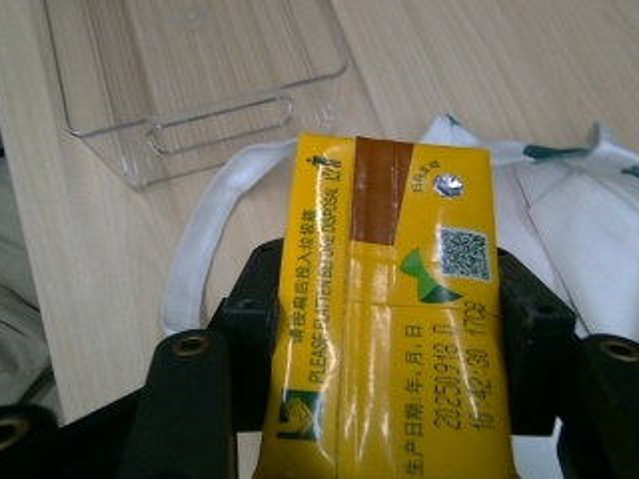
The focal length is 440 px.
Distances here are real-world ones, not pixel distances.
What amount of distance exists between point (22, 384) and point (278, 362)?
1.210 ft

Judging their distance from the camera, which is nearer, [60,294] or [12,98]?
[60,294]

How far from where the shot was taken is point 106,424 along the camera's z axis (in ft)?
0.207

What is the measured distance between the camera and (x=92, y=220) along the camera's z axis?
11.53 inches

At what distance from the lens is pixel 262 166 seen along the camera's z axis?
0.950 ft

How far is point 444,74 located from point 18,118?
31.5 cm

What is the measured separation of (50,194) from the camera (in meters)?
0.297

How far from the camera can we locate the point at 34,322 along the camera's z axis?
0.373 meters

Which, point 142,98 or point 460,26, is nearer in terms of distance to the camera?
point 142,98

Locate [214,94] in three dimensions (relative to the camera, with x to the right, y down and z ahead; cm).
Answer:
(-7.7, -10.8, 32.5)

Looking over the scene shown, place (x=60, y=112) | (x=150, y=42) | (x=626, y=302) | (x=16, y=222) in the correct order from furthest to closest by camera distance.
(x=16, y=222) → (x=150, y=42) → (x=60, y=112) → (x=626, y=302)

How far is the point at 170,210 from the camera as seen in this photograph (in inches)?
11.70

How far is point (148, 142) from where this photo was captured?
25.2 centimetres

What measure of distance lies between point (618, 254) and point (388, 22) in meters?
0.244

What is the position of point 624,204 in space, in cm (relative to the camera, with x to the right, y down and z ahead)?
(18.9, -2.2, 26.1)

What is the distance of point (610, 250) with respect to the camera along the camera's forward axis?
0.868ft

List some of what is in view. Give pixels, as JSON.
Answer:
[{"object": "carton", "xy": [392, 308]}]

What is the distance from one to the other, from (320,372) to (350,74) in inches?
11.92
